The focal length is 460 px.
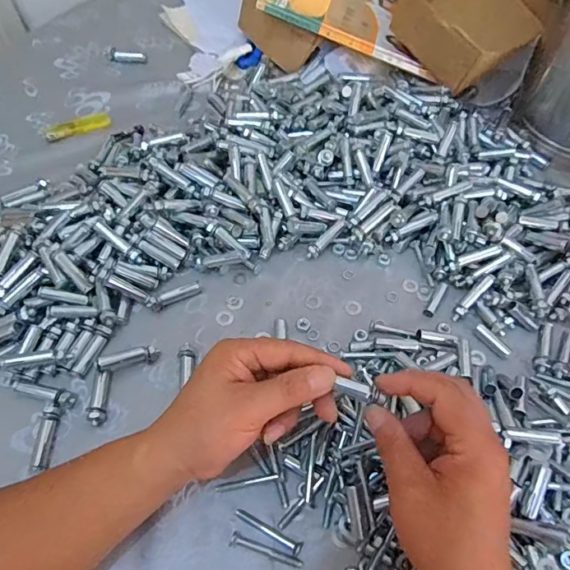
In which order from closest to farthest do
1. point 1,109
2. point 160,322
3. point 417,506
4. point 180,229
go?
point 417,506
point 160,322
point 180,229
point 1,109

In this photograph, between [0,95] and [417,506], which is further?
[0,95]

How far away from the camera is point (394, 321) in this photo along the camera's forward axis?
0.449m

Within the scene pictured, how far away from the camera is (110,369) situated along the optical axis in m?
0.399

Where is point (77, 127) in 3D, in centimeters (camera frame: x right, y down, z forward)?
(-24.8, -18.5, 58.2)

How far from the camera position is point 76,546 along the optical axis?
0.277m

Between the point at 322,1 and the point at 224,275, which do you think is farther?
the point at 322,1

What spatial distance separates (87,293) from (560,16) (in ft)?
1.835

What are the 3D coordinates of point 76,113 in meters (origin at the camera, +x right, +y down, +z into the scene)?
(-0.255, -0.207, 0.597)

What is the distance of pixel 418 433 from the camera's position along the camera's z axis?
31.4cm

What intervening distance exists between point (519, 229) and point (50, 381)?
0.473m

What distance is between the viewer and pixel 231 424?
28.6 cm

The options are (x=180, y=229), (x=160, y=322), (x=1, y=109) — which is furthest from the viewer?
(x=1, y=109)

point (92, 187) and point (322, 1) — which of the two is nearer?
point (92, 187)

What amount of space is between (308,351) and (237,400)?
0.200 ft

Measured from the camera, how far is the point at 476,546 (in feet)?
0.789

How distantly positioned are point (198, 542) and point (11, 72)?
629mm

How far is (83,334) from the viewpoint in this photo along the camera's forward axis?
419 mm

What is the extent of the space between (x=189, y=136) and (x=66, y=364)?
28.3 cm

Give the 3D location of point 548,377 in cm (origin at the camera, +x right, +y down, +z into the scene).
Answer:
(24.1, 8.5, 41.4)

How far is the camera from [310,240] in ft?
1.621

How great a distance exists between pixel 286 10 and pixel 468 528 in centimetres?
60.6
